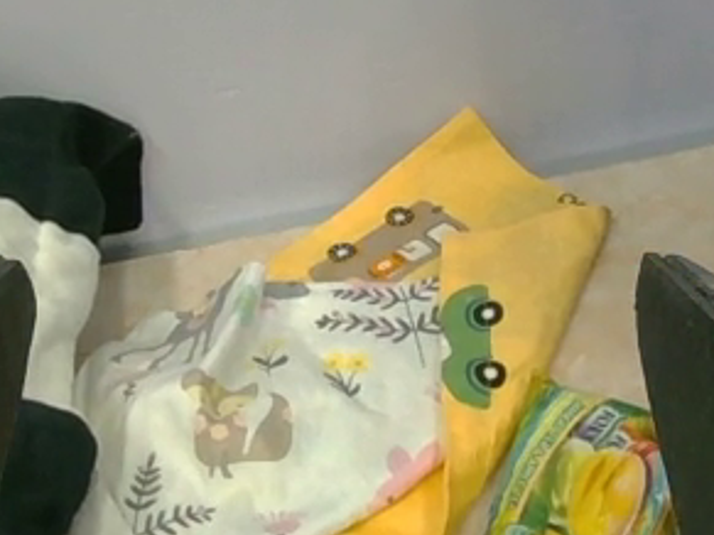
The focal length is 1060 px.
I'm wondering how far the surface at (x=153, y=87) is from the green bag at (x=575, y=504). Measure in centimeters. Format: JSON
Answer: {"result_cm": 36.7}
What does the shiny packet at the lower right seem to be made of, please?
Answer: Plastic film
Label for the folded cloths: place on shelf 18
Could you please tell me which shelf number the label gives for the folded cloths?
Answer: Shelf 18
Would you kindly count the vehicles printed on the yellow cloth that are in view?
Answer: There are two vehicles in view on the yellow cloth.
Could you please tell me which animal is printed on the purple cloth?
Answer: That cloth is white, with a fox-like animal.
